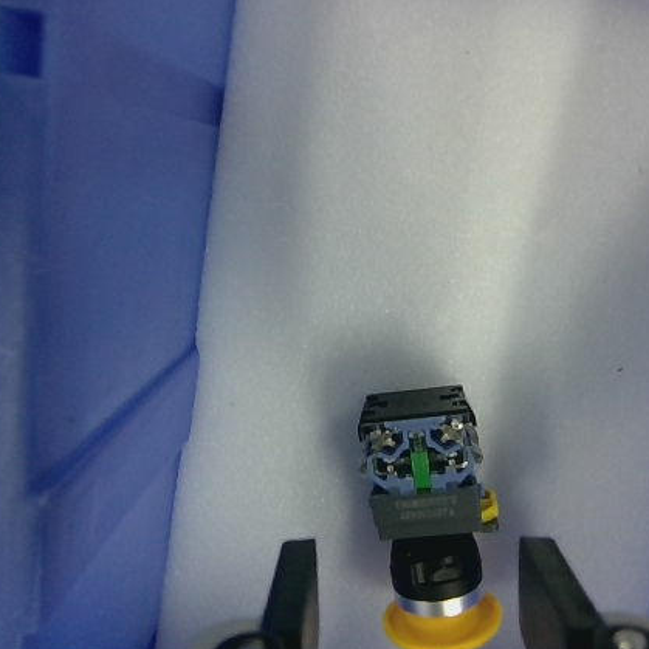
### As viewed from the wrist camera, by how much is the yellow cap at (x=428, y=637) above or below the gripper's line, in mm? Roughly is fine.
down: 47

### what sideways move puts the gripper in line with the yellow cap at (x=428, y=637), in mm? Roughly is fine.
right: 8

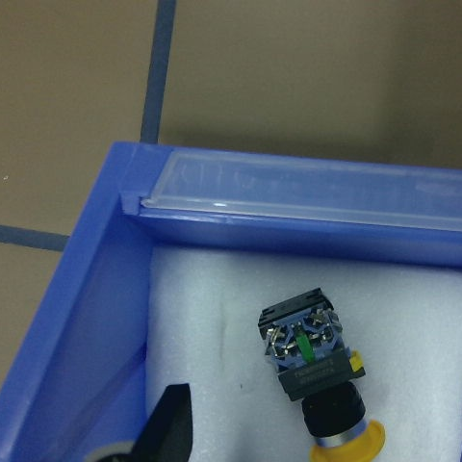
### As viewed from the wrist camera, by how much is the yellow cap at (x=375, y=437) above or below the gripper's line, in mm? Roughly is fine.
down: 45

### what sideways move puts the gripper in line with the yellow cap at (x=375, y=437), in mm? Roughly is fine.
right: 29

